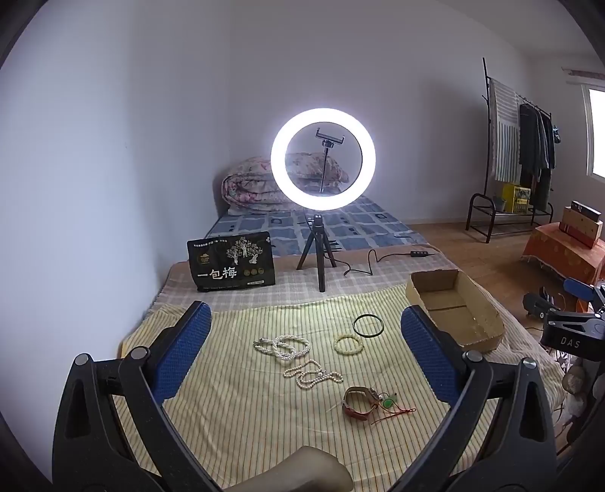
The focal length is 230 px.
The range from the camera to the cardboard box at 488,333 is 14.6 in.
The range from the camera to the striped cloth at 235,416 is 11.1 in.
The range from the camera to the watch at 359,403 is 12.0 in.
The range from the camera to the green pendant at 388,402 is 11.7 in.
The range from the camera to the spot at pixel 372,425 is 10.3 in.
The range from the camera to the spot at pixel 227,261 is 24.1 in.
